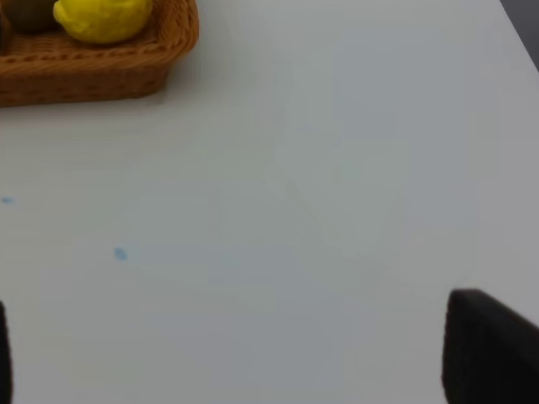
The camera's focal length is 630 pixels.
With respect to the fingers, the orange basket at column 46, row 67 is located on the left.
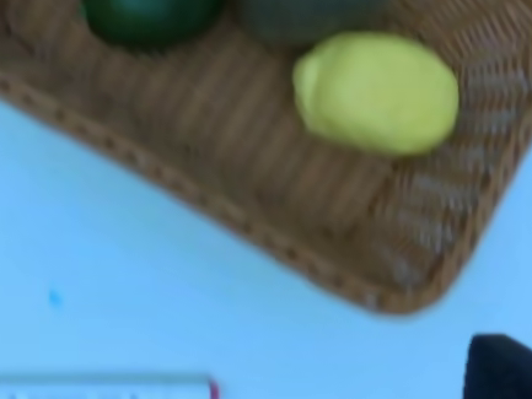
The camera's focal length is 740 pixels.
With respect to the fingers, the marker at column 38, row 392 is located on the left.
